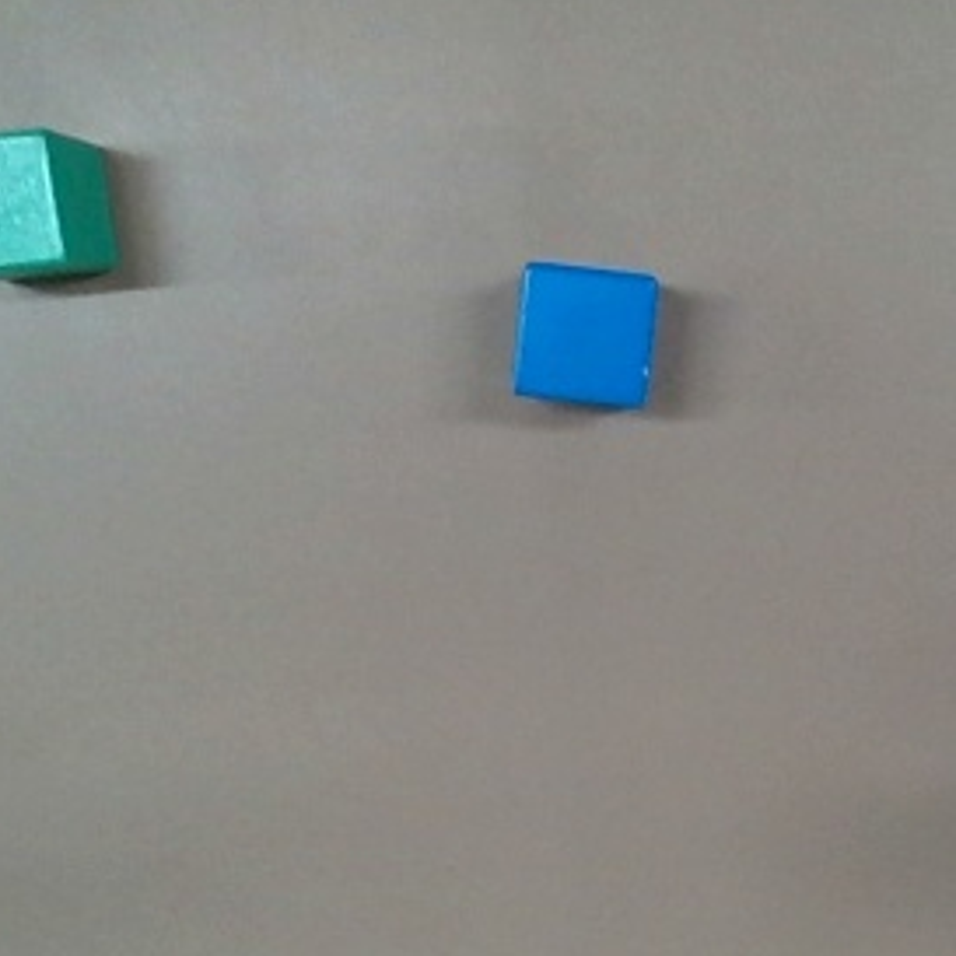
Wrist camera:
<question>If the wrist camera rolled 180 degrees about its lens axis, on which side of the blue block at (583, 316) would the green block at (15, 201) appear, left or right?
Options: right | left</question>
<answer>right</answer>
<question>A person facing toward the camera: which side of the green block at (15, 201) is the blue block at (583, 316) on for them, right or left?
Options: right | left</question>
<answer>left</answer>
